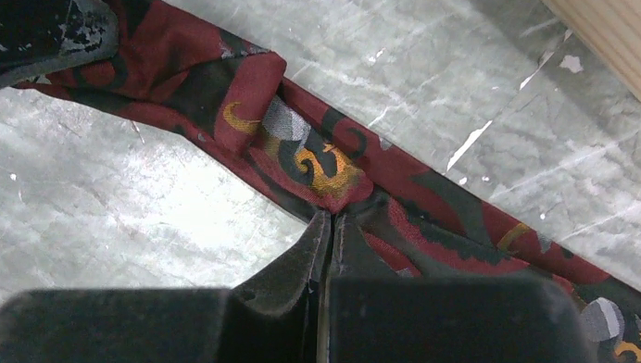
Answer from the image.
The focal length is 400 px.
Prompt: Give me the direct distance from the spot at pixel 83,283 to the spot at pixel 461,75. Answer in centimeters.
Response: roughly 17.0cm

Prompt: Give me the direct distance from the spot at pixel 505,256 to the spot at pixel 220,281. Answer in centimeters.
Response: roughly 11.3cm

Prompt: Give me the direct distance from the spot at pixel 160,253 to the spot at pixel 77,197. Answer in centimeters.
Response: roughly 3.8cm

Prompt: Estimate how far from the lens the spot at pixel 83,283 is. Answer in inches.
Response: roughly 6.7in

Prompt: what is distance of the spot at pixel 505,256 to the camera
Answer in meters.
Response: roughly 0.152m

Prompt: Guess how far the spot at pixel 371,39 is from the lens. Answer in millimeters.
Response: roughly 147mm

